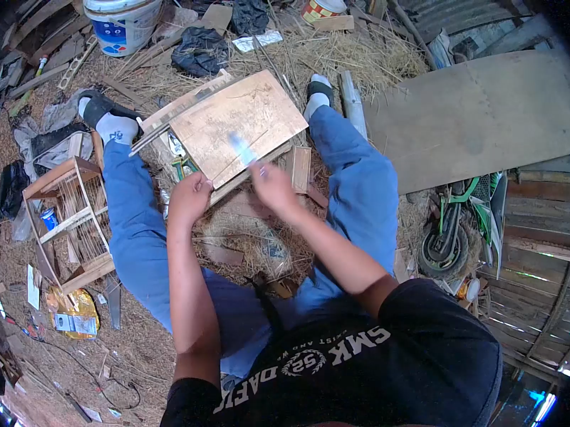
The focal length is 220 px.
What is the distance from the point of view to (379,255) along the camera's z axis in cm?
46.0

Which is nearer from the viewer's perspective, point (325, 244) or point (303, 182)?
point (325, 244)

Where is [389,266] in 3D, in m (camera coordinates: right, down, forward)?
(0.256, 0.127, 0.481)

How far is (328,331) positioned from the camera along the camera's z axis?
1.187 ft

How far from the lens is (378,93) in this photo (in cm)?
80.5

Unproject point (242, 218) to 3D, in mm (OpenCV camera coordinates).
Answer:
(-143, 18, 724)

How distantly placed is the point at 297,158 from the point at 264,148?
0.959 feet

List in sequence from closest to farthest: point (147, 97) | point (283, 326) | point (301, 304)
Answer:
point (283, 326)
point (301, 304)
point (147, 97)

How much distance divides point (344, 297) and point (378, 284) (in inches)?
3.39

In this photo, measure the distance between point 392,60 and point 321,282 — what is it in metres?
1.190

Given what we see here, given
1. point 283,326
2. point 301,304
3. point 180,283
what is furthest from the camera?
point 301,304

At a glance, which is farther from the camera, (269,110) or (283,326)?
(269,110)

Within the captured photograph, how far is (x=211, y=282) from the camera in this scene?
455mm

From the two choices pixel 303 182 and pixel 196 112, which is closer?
pixel 196 112

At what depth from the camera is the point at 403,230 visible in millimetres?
1121

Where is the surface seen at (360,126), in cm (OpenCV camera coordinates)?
(31.9, -36.6, 83.3)

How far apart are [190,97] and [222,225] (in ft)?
1.357

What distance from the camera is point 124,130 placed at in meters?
0.500

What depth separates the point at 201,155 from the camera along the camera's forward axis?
43.4cm

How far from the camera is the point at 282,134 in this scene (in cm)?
50.6

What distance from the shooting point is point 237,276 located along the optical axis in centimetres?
75.1

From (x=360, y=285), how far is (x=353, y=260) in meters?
0.053

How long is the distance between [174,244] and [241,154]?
245 mm
